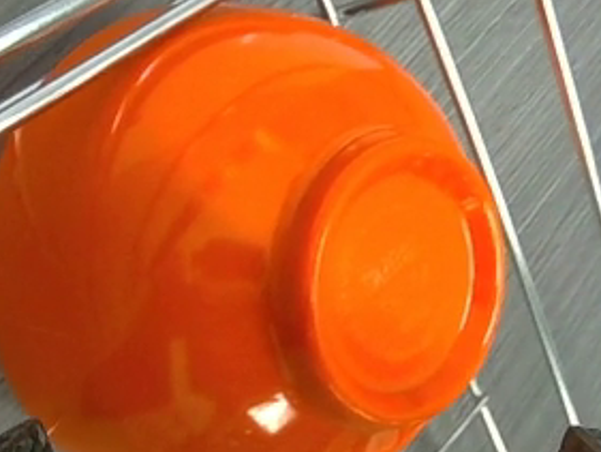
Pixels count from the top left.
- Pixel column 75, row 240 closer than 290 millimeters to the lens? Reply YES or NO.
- YES.
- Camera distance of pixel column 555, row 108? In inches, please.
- Roughly 12.7 inches from the viewpoint.
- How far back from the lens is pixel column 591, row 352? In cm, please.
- The camera is 34.9 centimeters from pixel column 591, row 352.
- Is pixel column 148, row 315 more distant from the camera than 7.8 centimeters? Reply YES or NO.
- YES.
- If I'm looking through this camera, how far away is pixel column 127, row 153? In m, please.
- 0.142 meters or so.
